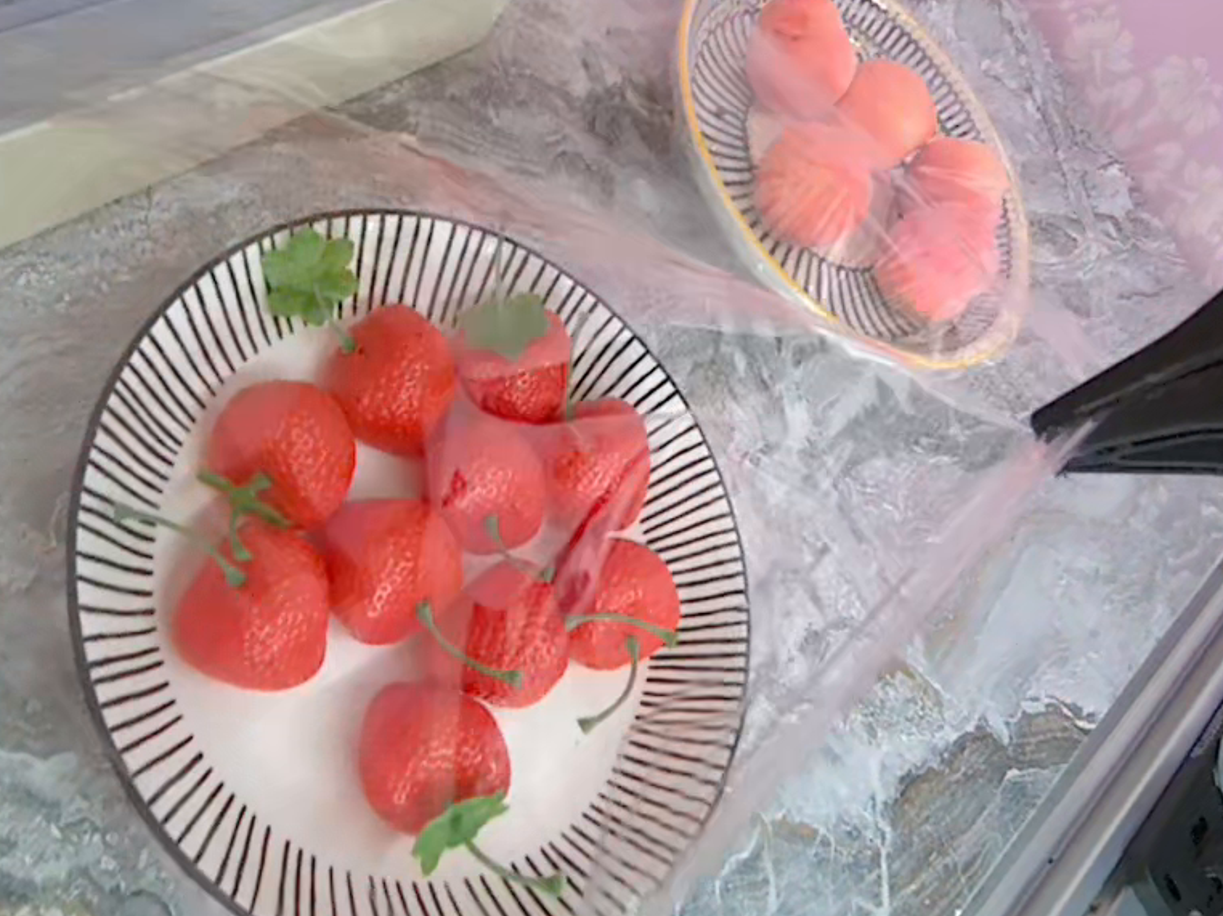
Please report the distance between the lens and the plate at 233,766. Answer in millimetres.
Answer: 272 mm
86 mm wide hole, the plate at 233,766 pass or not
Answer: no
